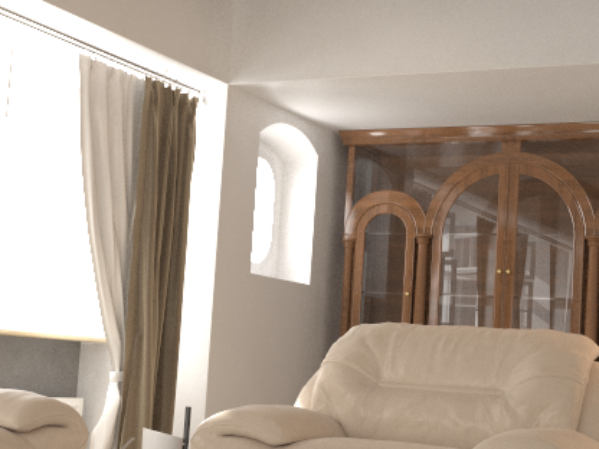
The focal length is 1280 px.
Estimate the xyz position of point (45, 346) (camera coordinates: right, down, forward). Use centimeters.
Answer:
(-147, 70, 729)

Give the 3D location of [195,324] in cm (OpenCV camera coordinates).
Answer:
(-60, 57, 725)

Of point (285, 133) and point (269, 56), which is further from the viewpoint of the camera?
point (285, 133)

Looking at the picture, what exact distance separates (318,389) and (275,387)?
3.26 m

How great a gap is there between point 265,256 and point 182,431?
149 centimetres

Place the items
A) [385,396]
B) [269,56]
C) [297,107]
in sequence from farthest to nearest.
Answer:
[297,107], [269,56], [385,396]

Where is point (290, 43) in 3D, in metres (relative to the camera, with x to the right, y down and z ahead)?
(-0.05, -1.02, 7.21)

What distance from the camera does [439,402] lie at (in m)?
4.43

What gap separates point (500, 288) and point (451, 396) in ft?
11.8

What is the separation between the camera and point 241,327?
24.6ft

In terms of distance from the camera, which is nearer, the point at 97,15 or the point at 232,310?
the point at 97,15

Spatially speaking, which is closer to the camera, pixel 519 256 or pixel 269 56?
pixel 269 56

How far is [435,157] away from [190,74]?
1913 millimetres

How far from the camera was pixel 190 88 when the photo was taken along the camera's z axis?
719cm

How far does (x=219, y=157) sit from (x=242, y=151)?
0.23 metres

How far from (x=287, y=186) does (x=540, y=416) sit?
4.39m

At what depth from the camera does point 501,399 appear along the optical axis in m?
4.37

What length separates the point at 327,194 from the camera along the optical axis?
8.54 meters

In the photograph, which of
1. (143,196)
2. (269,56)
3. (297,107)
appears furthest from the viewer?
(297,107)

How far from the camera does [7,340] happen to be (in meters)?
6.99

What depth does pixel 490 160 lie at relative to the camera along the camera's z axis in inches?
319

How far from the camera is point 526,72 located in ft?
21.9

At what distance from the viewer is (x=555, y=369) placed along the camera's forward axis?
435cm
